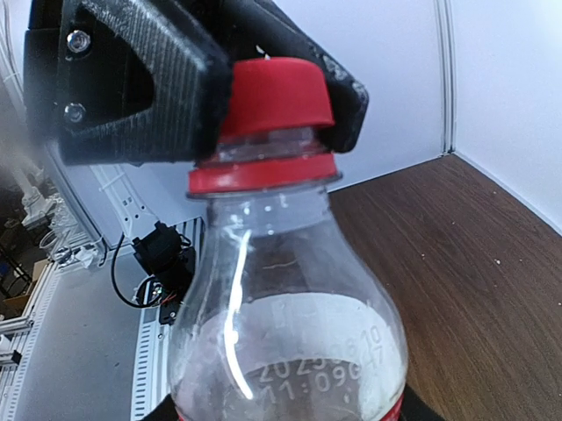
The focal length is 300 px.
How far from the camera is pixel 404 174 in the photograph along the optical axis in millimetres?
697

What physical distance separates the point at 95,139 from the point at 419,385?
1.365 ft

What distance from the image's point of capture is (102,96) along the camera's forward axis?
6.6 centimetres

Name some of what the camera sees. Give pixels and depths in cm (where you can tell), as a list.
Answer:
- red collar ring [264,174]
- slim bottle [290,333]: 5.7 cm

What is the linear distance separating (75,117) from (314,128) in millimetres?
66

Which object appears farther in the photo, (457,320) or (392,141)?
(392,141)

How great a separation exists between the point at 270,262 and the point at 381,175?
70.3 centimetres

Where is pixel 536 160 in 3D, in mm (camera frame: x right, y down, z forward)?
(524, -100, 463)

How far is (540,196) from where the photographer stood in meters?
0.471

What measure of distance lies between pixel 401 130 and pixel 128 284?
2.526 ft

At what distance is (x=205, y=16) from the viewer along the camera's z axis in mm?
90

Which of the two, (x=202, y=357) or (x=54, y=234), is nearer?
(x=202, y=357)

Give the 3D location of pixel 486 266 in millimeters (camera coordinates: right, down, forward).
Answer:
(346, 99, 425)

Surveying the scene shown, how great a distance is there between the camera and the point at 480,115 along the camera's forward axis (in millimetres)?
597

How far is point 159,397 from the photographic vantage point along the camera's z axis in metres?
0.369

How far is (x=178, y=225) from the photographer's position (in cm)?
74.5

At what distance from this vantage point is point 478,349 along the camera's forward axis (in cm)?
32.2

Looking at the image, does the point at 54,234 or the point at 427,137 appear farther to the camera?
the point at 54,234
